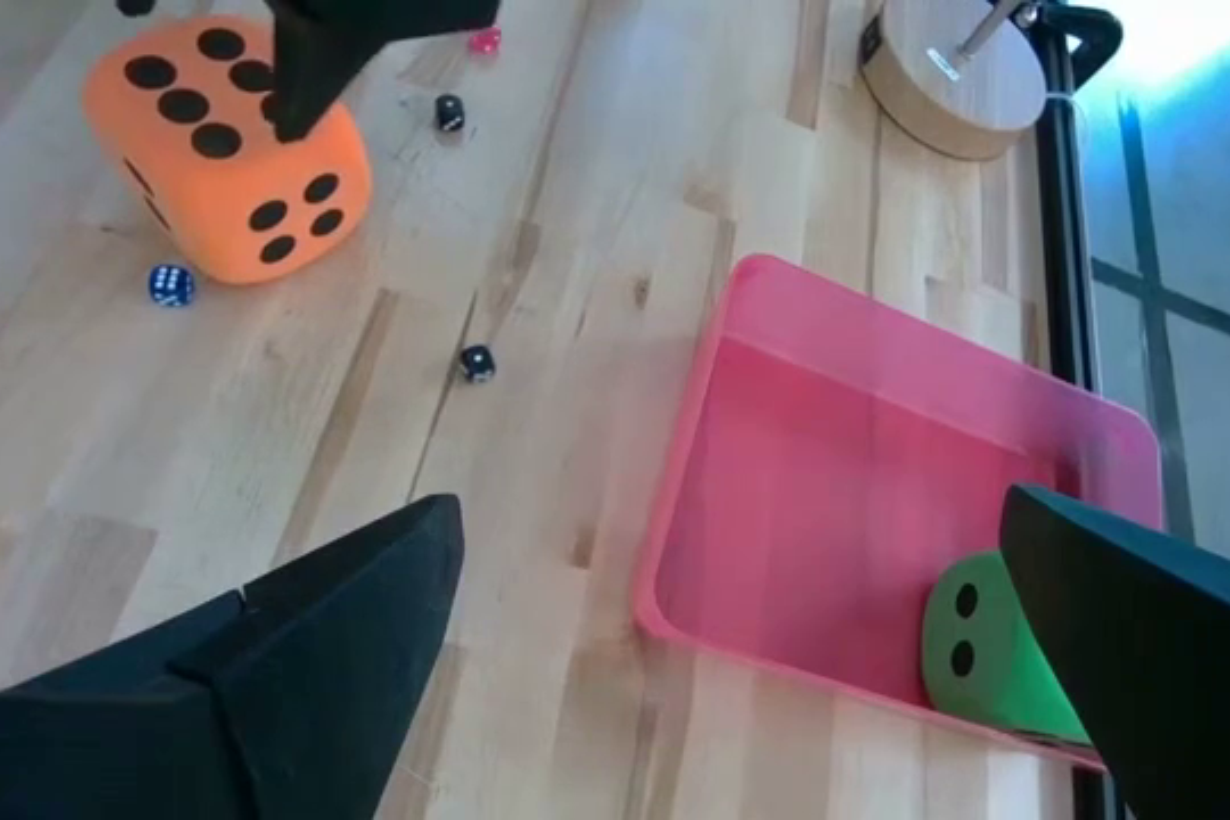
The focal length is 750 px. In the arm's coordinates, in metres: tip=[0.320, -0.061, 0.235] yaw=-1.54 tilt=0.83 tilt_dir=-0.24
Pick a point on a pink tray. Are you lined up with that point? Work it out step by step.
Pink tray: pixel (862, 431)
Spot straight below the gripper: (547, 678)
Gap right in the image ≈ 0.167 m
Gap up in the image ≈ 0.137 m
Image right, in the arm's axes = (cos(yaw), sin(yaw)) = (cos(-1.54), sin(-1.54)) = (0.031, -1.000)
Image up, in the arm's axes = (-sin(yaw), cos(yaw)) = (1.000, 0.031)
Move = gap right * image right + gap up * image up = 0.167 * (0.031, -1.000) + 0.137 * (1.000, 0.031) = (0.142, -0.163) m
New position = tip + move = (0.320, -0.061) + (0.142, -0.163) = (0.462, -0.224) m
Distance to move = sqrt(0.142^2 + (-0.163)^2) = 0.216 m
Lined up (within 0.02 m)? 0.216 >= 0.02, so no
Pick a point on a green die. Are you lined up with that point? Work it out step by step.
Green die: pixel (989, 675)
Spot straight below the gripper: (547, 678)
Gap right in the image ≈ 0.189 m
Gap up in the image ≈ 0.001 m
Image right, in the arm's axes = (cos(yaw), sin(yaw)) = (cos(-1.54), sin(-1.54)) = (0.031, -1.000)
Image up, in the arm's axes = (-sin(yaw), cos(yaw)) = (1.000, 0.031)
Move = gap right * image right + gap up * image up = 0.189 * (0.031, -1.000) + 0.001 * (1.000, 0.031) = (0.007, -0.189) m
New position = tip + move = (0.320, -0.061) + (0.007, -0.189) = (0.327, -0.250) m
Distance to move = sqrt(0.007^2 + (-0.189)^2) = 0.189 m
Lined up (within 0.02 m)? 0.189 >= 0.02, so no
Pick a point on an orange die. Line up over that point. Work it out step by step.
Orange die: pixel (256, 201)
Spot straight below the gripper: (547, 678)
Gap right in the image ≈ -0.139 m
Gap up in the image ≈ 0.171 m
Image right, in the arm's axes = (cos(yaw), sin(yaw)) = (cos(-1.54), sin(-1.54)) = (0.031, -1.000)
Image up, in the arm's axes = (-sin(yaw), cos(yaw)) = (1.000, 0.031)
Move = gap right * image right + gap up * image up = -0.139 * (0.031, -1.000) + 0.171 * (1.000, 0.031) = (0.167, 0.144) m
New position = tip + move = (0.320, -0.061) + (0.167, 0.144) = (0.487, 0.083) m
Distance to move = sqrt(0.167^2 + 0.144^2) = 0.221 m
Already lined up (within 0.02 m)? 0.221 >= 0.02, so no
